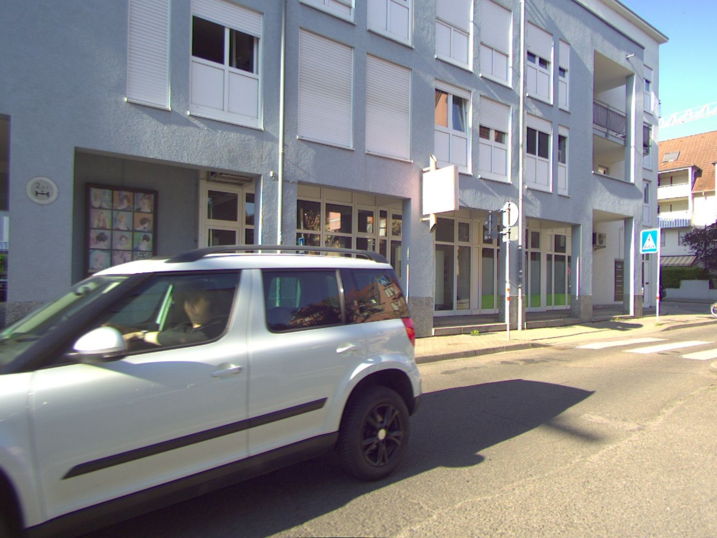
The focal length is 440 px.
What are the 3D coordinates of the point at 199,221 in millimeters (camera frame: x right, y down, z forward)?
(-3481, -999, 9491)

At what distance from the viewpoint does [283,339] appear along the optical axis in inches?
117

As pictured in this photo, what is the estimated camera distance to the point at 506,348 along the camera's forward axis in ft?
33.6

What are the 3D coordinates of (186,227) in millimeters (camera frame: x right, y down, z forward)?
(-3743, -853, 9458)

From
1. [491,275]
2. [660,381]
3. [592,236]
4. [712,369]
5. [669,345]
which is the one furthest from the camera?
[592,236]

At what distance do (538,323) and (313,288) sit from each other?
12.6 m

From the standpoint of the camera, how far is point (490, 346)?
997cm

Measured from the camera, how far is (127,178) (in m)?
8.77

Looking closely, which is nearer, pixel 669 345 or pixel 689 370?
pixel 689 370

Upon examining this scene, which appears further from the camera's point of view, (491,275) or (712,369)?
(491,275)

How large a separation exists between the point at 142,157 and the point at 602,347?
10.5 metres

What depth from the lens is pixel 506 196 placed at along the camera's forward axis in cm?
1337

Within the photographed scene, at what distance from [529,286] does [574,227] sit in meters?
2.56

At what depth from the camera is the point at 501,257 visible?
1352cm

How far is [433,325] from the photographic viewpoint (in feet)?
12.7

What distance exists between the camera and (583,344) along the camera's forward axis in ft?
36.2

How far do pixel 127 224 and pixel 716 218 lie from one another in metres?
44.7

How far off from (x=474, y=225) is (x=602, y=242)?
29.5 feet

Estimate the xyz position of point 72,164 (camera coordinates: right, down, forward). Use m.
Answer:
(-5.45, -1.92, 8.21)

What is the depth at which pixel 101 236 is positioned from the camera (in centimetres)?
839

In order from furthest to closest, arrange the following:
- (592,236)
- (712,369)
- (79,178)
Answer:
(592,236) > (79,178) > (712,369)

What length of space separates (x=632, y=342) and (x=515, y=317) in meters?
3.06

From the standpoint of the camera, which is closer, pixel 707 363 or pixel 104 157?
pixel 104 157
